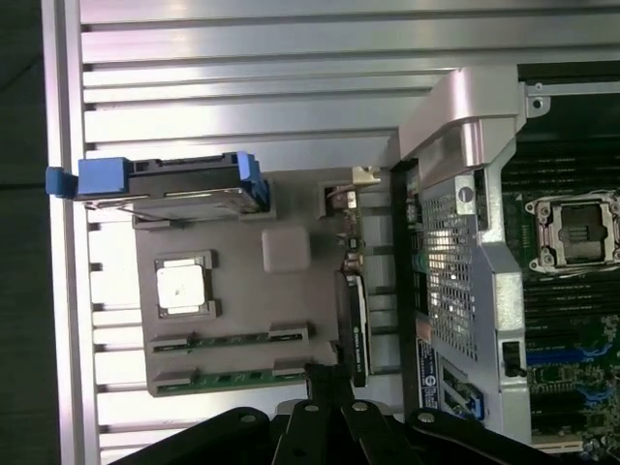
pixel column 276, row 17 z-depth	38.5 cm
pixel column 19, row 330 distance to camera	119.4 cm
proximity winner pixel column 203, row 211 vs pixel column 542, row 26	pixel column 203, row 211
